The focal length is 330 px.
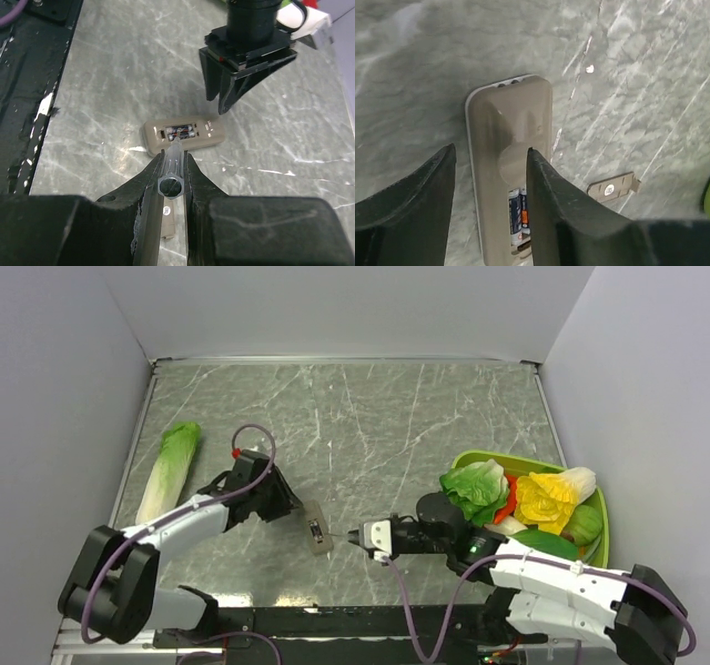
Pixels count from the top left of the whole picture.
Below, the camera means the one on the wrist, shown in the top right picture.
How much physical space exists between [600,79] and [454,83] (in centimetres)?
10.6

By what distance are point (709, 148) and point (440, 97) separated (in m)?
0.329

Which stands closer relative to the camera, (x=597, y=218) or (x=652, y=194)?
(x=597, y=218)

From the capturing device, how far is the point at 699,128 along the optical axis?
346 millimetres

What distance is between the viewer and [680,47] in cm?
26.4

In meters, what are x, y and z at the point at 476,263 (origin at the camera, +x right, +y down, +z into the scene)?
(-0.039, 0.091, 0.233)

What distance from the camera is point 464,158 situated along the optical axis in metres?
0.186

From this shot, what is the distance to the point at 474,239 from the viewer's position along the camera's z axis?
0.725ft

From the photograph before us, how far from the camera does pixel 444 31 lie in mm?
148

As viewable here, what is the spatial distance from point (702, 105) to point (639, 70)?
11.7 cm

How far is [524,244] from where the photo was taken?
0.216m

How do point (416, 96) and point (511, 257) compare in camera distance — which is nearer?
point (416, 96)

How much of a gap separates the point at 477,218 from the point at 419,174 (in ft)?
0.357

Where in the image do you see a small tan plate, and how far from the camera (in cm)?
(613, 186), 29.1 cm

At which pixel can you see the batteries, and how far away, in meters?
(516, 220), 0.203 meters

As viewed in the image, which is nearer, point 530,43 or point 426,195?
point 426,195

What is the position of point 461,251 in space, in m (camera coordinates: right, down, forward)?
(-0.047, 0.078, 0.218)

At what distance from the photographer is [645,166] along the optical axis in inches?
12.34

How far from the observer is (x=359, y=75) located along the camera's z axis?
0.134m
